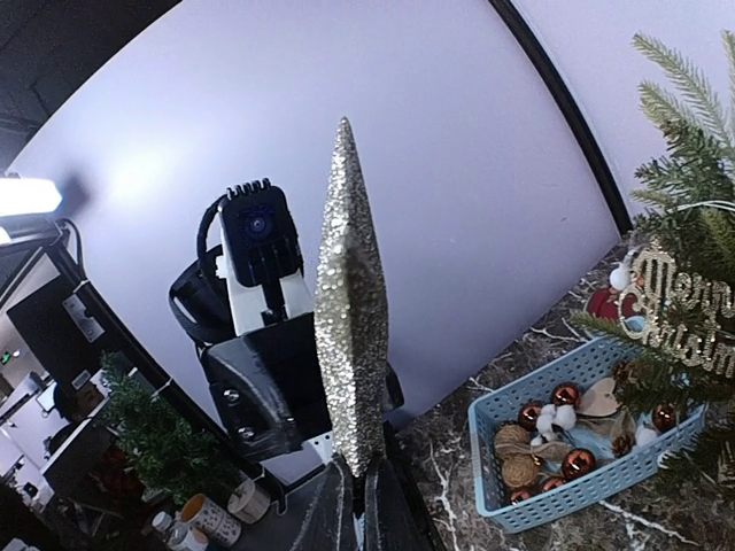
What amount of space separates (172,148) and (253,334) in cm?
55.5

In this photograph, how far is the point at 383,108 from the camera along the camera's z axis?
0.671m

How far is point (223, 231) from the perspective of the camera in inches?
7.85

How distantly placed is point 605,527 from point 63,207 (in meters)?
0.982

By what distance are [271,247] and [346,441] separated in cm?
13.3

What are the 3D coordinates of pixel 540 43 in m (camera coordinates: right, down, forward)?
(0.387, -0.492, 0.669)

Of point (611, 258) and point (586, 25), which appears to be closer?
point (586, 25)

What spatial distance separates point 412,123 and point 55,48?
1821 millimetres

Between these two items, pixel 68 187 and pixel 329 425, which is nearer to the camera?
pixel 329 425

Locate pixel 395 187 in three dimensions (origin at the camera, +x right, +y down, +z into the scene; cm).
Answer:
(7.0, -16.1, 70.2)

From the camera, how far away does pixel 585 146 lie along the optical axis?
0.746 metres

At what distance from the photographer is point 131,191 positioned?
2.023ft

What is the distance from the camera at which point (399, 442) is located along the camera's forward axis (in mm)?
715

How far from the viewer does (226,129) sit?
629 millimetres

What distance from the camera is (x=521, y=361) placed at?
0.687 meters

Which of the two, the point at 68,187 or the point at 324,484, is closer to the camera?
the point at 324,484

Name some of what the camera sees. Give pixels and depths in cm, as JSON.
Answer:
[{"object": "tree", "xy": [689, 230], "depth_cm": 15.4}]

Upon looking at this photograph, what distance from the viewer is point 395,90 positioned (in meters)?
0.668
